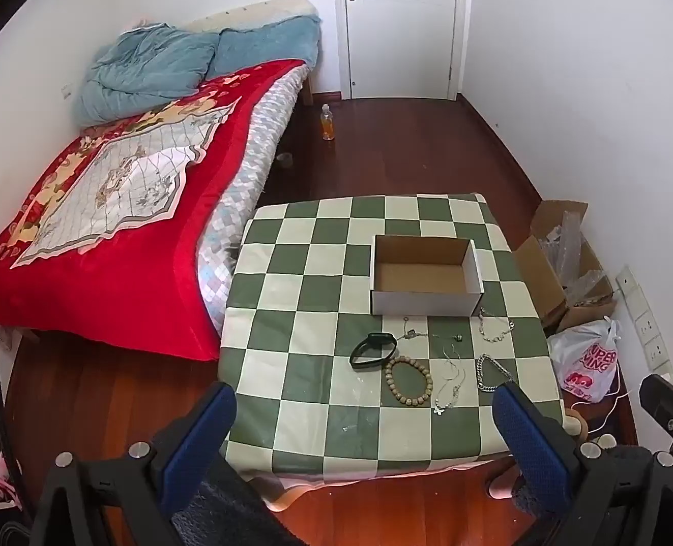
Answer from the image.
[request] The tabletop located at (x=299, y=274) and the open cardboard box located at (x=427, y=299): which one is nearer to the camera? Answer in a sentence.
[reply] The nearer one is the open cardboard box.
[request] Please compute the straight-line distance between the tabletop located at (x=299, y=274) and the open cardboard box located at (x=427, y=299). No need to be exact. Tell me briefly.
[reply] Just about 25 centimeters.
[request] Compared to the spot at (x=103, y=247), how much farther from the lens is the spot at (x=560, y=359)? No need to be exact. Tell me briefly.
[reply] Estimated 10 centimeters.
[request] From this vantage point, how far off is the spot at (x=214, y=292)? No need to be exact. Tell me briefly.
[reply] 63 centimeters.
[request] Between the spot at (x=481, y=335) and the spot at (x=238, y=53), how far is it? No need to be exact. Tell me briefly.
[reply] Looks like 220 centimeters.
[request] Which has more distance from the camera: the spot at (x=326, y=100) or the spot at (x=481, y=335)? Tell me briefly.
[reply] Looks like the spot at (x=326, y=100).
